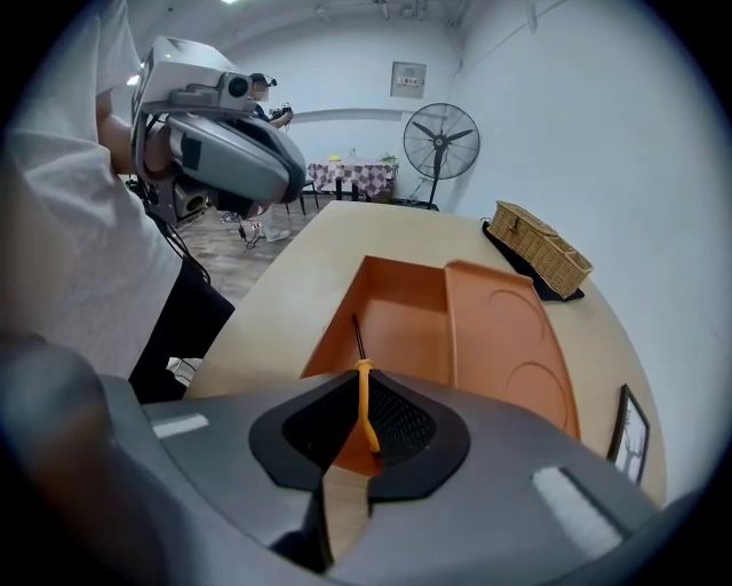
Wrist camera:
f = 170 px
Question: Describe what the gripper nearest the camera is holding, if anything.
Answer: The gripper is holding a yellow-handled tool with a thin dark shaft, which looks like a screwdriver.

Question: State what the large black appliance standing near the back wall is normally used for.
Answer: It is a fan, normally used to blow air around and cool a room.

Question: Along the viewing direction, how far away is the screwdriver at (364, 401)? Use cm. Just the number.
Answer: 9.6

Question: please estimate depth for point (482, 331)
Use cm. Just the number.
Answer: 15.2

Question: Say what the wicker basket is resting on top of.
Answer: The wicker basket is resting on a black item on the table.

